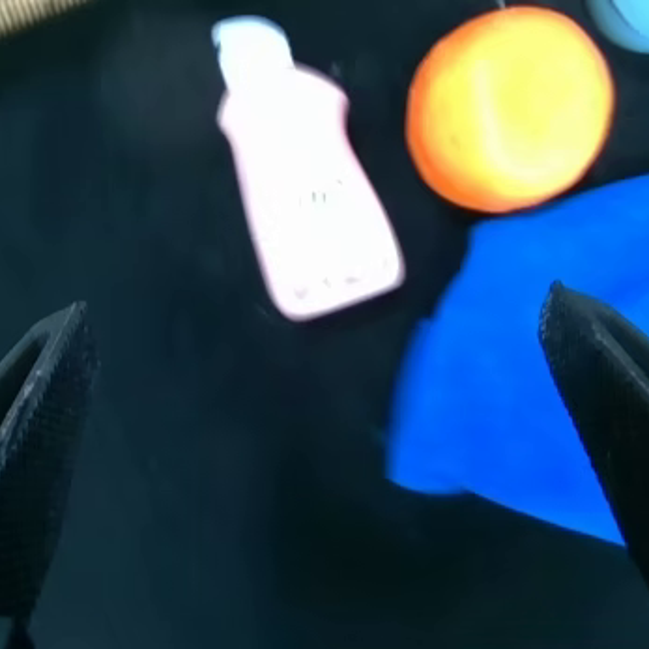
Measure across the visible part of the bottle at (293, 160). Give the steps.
Physical size ≈ 4.4 cm
Edge pixels: (238, 179), (348, 142)
Size in pixels = √((348 - 238)² + (179 - 142)²) = 116 px
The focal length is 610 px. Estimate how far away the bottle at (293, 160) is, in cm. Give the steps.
Depth = focal length × physical size / size in pixels = 610 × 4.4 / 116 = 23.1 cm
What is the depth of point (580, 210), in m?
0.242
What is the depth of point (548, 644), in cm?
27.5
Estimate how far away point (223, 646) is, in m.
0.261
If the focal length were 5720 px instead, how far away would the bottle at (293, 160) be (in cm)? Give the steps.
Depth = focal length × physical size / size in pixels = 5720 × 4.4 / 116 = 217.0 cm
